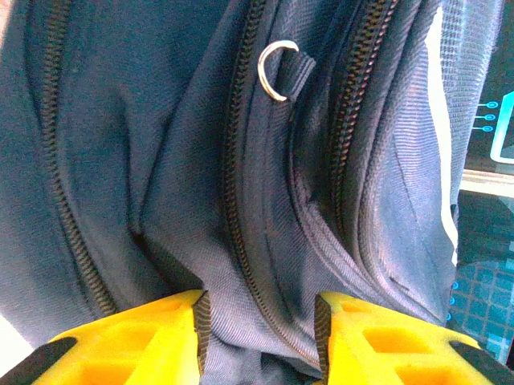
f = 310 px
Q: Sliding the camera sideways to centre the zip @ column 59, row 15, which way should it move, left or right?
A: Left.
Q: After spinning the image half a turn, is the zip @ column 59, row 15 on the right-hand side?
A: Yes.
